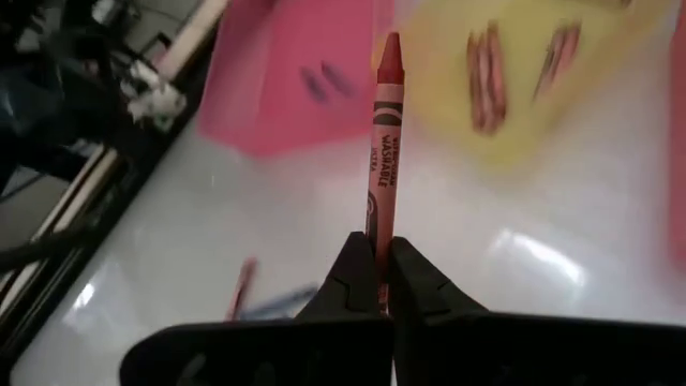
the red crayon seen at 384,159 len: 0.067 meters
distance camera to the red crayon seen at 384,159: 0.097 meters
